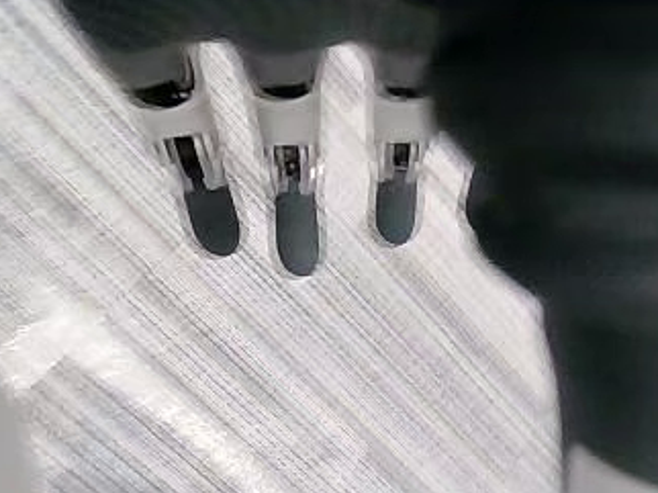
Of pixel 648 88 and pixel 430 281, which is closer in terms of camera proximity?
pixel 648 88

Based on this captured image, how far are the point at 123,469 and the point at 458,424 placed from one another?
0.348 meters

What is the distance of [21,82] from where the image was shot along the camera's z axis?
1.669ft

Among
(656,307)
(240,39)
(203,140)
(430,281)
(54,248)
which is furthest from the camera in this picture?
(430,281)

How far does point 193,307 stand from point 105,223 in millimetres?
98

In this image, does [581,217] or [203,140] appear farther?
[203,140]

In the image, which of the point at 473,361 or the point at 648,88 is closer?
the point at 648,88

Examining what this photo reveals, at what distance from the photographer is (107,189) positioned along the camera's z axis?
1.712ft

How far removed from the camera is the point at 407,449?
60.5 centimetres

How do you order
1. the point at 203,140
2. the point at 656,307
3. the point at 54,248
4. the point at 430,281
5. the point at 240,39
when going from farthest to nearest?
the point at 430,281 > the point at 54,248 > the point at 203,140 > the point at 240,39 > the point at 656,307

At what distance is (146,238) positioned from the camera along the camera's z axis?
1.732 feet

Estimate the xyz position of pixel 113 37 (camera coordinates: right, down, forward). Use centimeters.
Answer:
(-3.2, -3.0, 9.6)

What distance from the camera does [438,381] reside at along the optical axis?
2.103 feet

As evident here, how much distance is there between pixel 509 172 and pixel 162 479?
0.494 meters

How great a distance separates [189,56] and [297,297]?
465 mm

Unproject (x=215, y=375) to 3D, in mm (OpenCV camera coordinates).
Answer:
(-99, 112, 529)

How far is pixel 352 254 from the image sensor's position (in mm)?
623

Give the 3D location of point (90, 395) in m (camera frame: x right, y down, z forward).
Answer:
(-0.189, 0.118, 0.477)

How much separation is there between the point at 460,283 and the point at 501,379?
11.9 cm

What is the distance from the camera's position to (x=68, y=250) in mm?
496

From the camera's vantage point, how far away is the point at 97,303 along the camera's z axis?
0.496 meters

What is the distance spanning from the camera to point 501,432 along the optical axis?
0.667 m

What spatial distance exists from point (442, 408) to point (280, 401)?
18.7cm
